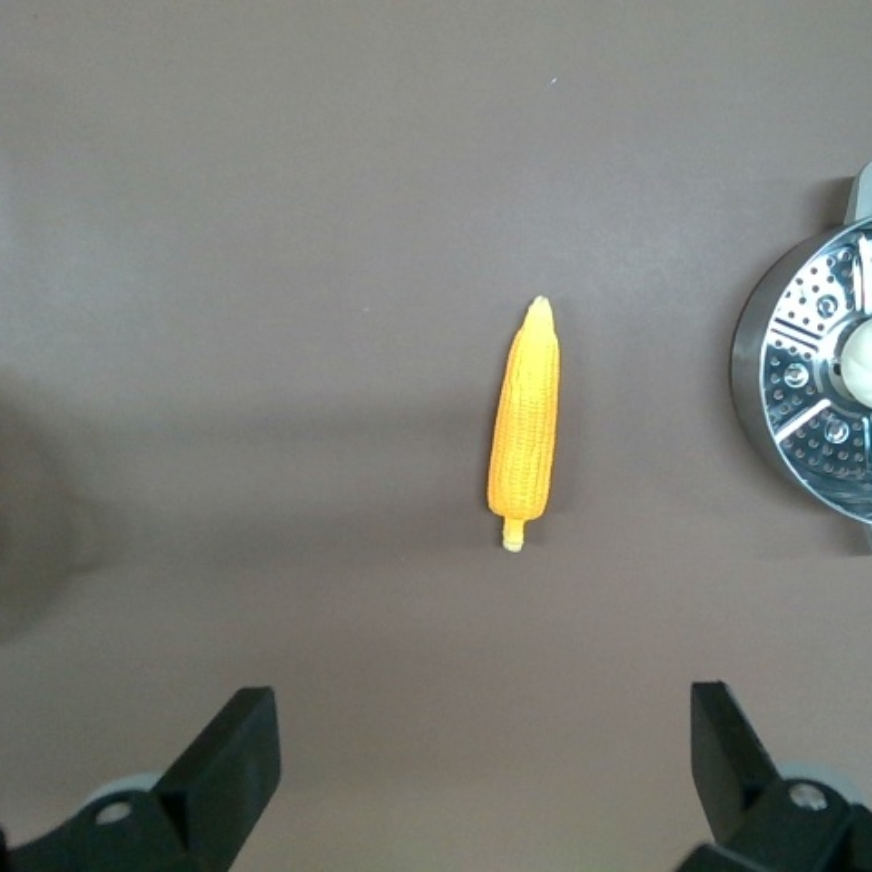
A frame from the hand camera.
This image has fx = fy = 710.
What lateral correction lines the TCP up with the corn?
0.1in right.
